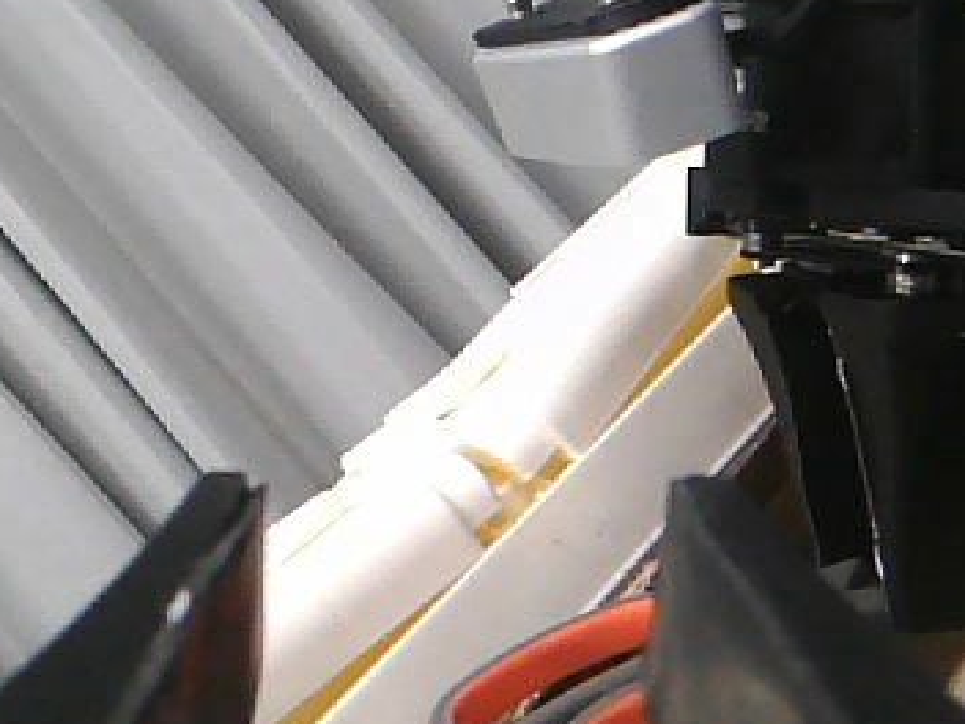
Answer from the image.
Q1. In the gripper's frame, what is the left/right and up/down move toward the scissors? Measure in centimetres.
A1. To point right at the scissors, I need to shift 2 cm to the right and 10 cm down.

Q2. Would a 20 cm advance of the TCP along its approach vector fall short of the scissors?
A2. no

